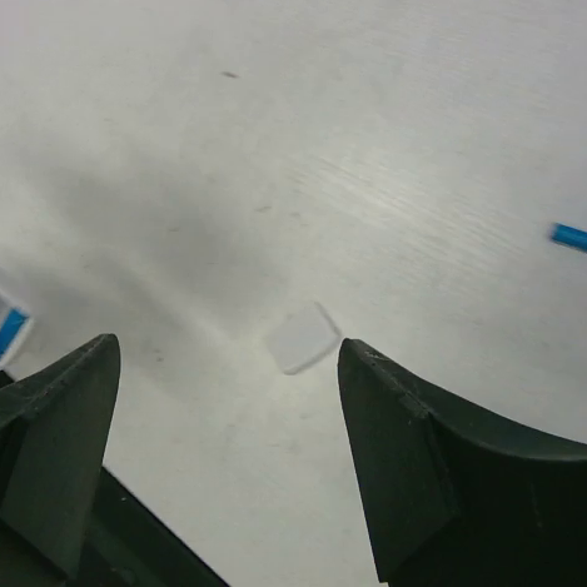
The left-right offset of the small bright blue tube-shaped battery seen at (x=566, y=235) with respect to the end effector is 196 mm right.
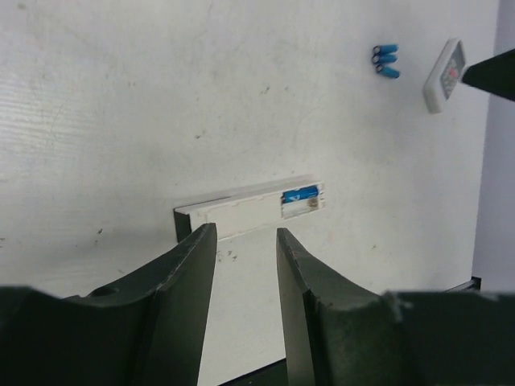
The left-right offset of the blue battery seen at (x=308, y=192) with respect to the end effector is 53 mm right.
